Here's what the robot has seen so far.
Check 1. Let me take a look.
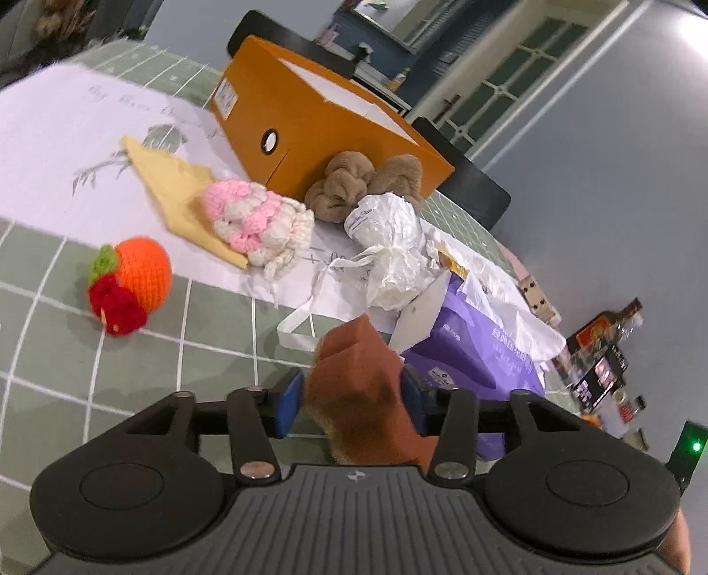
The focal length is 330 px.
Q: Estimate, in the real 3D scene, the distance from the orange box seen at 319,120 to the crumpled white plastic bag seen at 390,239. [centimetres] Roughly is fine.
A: Around 13 centimeters, point to point.
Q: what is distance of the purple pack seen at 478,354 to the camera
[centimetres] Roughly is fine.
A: Looks like 22 centimeters.
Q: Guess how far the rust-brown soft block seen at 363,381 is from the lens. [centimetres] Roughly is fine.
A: Close to 13 centimeters.
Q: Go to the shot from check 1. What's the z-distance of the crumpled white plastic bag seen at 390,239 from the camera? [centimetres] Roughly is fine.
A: Roughly 30 centimeters from the viewpoint.
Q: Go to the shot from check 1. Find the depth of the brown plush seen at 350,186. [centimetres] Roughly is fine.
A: 30 centimeters, roughly.
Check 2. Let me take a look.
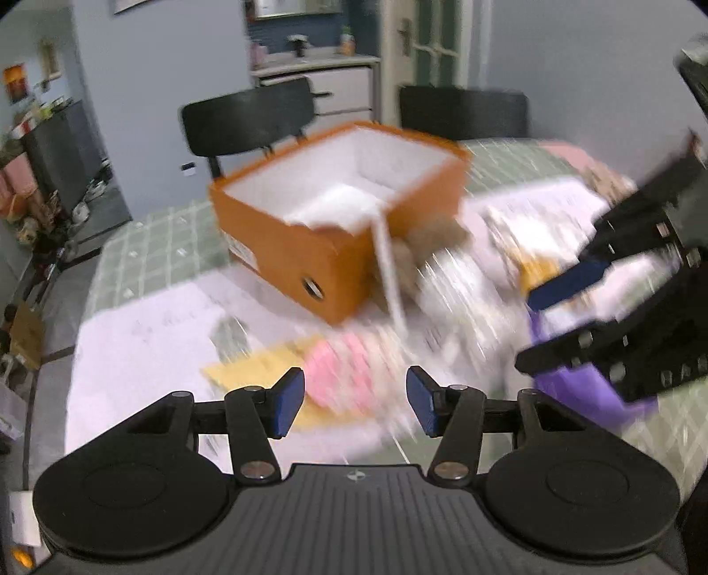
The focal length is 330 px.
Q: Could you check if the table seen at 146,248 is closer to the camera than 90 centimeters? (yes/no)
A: Yes
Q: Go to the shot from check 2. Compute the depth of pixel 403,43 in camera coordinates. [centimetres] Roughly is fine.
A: 152 centimeters or so.
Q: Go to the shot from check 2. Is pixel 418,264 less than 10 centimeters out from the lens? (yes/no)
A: No
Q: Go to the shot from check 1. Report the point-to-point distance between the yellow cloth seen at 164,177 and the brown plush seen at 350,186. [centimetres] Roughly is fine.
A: I get 17 centimeters.
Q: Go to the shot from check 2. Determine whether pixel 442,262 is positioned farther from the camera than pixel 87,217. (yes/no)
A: No
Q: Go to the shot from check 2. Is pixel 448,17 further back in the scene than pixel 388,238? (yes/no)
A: Yes
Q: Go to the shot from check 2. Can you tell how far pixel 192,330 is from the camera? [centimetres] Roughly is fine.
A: About 35 centimeters.
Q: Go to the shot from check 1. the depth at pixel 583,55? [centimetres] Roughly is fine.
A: Depth: 89 centimeters.
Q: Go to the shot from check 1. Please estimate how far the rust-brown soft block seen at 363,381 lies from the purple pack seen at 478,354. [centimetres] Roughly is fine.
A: ~12 centimeters
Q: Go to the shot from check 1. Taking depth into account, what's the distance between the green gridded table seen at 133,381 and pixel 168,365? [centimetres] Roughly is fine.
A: Straight line: 2 centimeters.
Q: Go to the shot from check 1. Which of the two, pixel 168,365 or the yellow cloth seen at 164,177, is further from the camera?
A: The farther one is the yellow cloth seen at 164,177.
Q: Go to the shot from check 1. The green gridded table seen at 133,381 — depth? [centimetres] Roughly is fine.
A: About 13 centimeters from the camera.
